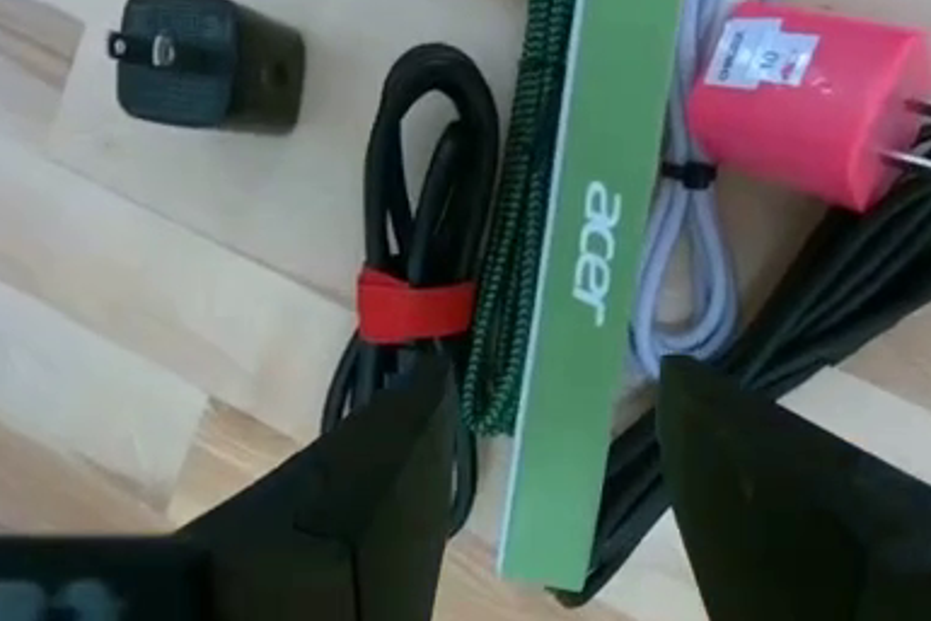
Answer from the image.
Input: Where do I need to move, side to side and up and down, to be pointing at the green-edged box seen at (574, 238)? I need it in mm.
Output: right: 3 millimetres, up: 15 millimetres
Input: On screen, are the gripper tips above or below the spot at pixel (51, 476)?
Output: above
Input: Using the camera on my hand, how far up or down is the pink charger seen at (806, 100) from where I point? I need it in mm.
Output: up: 31 millimetres
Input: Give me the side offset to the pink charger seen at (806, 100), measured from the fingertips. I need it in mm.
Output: right: 53 millimetres
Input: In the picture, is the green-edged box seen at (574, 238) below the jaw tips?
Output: no
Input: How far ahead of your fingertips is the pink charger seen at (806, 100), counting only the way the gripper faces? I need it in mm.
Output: approx. 62 millimetres
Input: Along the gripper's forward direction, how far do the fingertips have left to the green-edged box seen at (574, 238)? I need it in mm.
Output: approx. 23 millimetres
